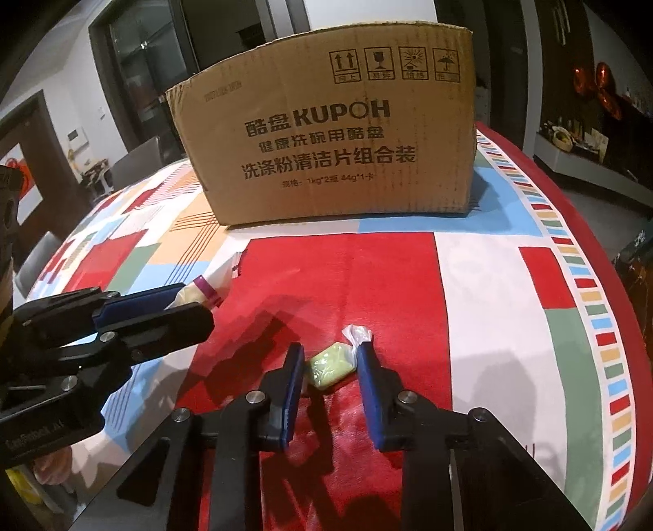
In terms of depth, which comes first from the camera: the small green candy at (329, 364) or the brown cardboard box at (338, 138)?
small green candy
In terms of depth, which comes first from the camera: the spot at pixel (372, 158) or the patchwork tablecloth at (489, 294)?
patchwork tablecloth at (489, 294)
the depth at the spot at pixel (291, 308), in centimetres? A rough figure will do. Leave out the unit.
16
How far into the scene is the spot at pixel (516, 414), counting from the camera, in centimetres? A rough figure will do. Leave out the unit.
9
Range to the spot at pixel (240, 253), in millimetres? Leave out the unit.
204
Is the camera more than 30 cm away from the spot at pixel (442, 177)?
no
